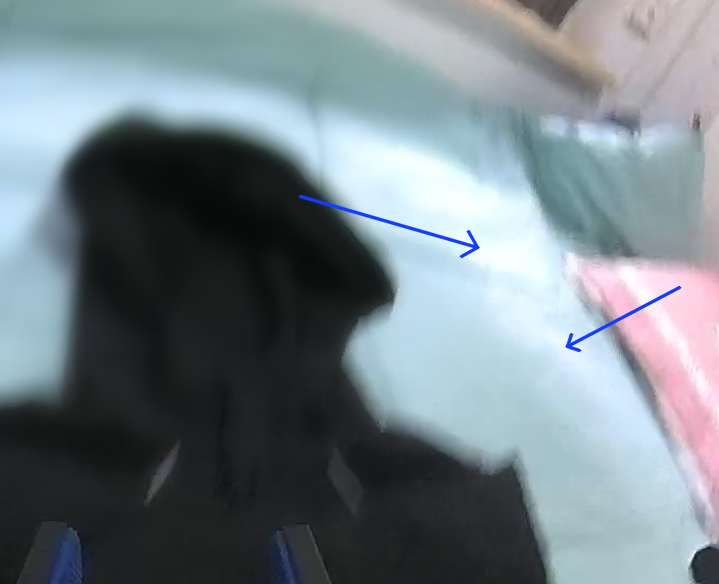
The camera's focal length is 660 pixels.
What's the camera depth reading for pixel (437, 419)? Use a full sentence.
Pixel (437, 419) lies at roughly 0.585 meters from the camera.
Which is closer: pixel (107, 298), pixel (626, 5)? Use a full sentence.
Out of pixel (107, 298) and pixel (626, 5), closest to the camera is pixel (107, 298).
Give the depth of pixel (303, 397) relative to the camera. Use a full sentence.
Seen from the camera, pixel (303, 397) lies at a depth of 0.472 meters.
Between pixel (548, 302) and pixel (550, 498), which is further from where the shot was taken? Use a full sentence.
When pixel (550, 498) and pixel (548, 302) are compared by camera distance, the farther is pixel (548, 302).
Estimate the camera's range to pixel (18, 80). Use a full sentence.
From the lens, pixel (18, 80) is about 0.557 meters away.
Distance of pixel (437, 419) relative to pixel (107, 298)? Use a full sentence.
Measured point to point, pixel (107, 298) and pixel (437, 419) are 0.308 meters apart.
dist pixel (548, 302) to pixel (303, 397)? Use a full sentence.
The distance from pixel (548, 302) to pixel (303, 397) is 0.461 meters.
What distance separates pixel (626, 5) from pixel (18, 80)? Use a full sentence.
The vector from pixel (626, 5) to pixel (18, 80) has a length of 0.970 meters.
